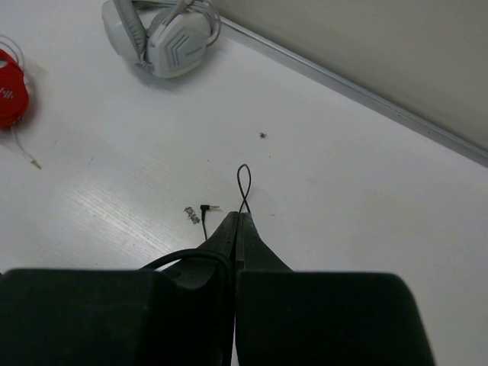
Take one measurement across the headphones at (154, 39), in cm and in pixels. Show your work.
Physical size: about 16.8 cm
Endpoints: (109, 39), (216, 39)
Size in pixels = 216 - 109 = 107 px
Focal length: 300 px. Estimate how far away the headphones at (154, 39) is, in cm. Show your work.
Distance from the camera = focal length * physical size / size in pixels = 300 * 16.8 / 107 = 47.1 cm
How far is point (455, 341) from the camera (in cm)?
39.9
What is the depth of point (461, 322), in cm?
40.8
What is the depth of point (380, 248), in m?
0.435
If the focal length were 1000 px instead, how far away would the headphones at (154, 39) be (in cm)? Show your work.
Distance from the camera = focal length * physical size / size in pixels = 1000 * 16.8 / 107 = 157.0 cm
